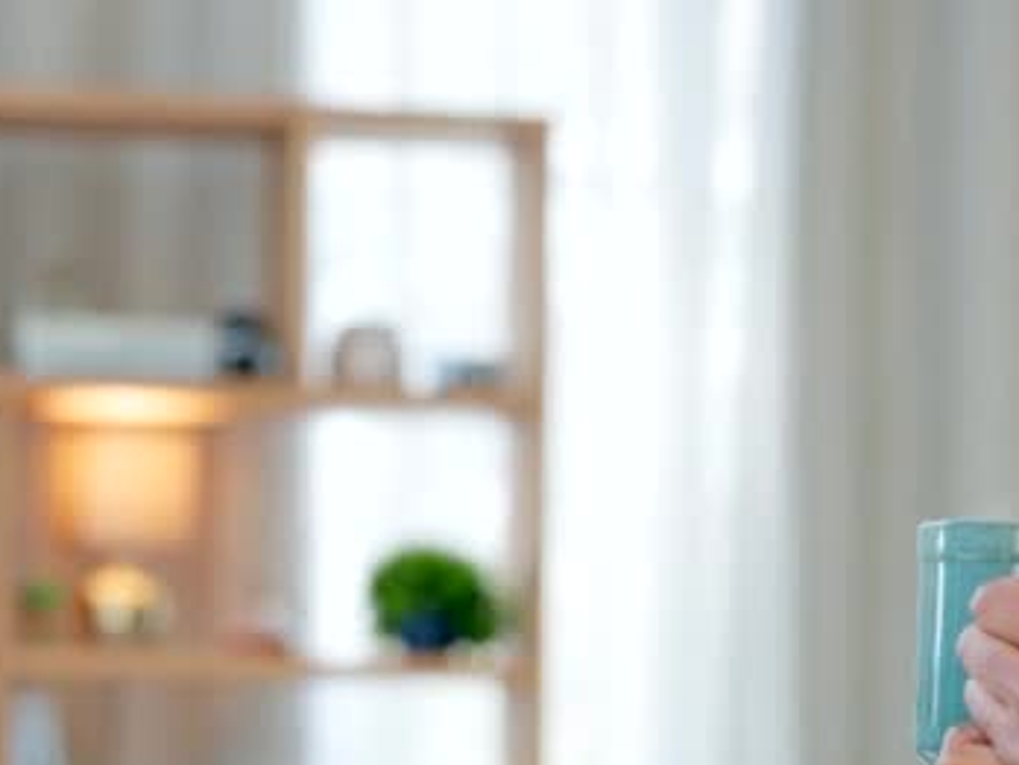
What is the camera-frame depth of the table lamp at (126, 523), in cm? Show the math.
Edge pixels: (126, 427), (126, 637)
Physical size parallel to the image plane ≈ 30.3 cm
Size in the image = 637 - 427 = 210 px
Focal length ≈ 4570 px
Depth = focal length · physical size / size in the image = 4570 · 30.3 / 210 = 659.4 cm
